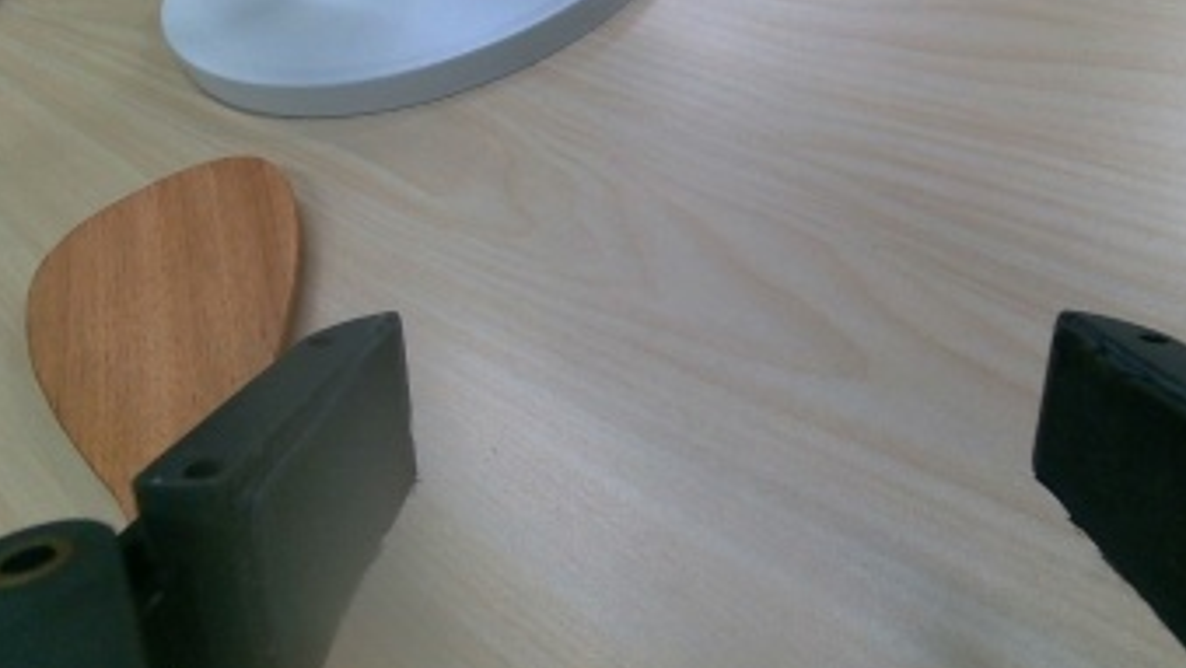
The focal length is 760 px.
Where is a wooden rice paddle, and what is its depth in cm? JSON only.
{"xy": [166, 285], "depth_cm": 20.2}
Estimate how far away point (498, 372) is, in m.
0.17
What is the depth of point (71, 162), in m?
0.26
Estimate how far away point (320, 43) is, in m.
0.26
